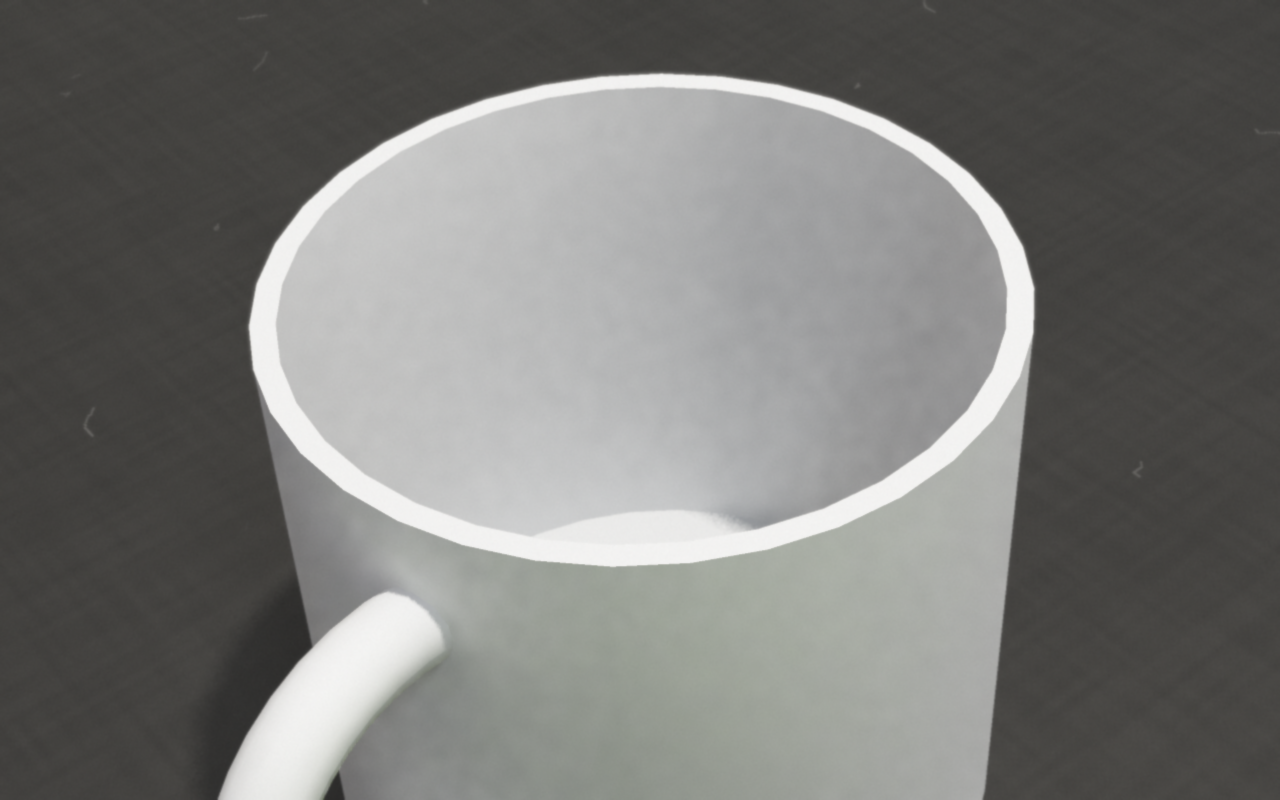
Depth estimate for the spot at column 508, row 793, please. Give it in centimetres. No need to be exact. 24 centimeters
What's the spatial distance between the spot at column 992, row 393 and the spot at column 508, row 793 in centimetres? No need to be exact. 7 centimeters
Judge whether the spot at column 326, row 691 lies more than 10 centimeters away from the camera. yes
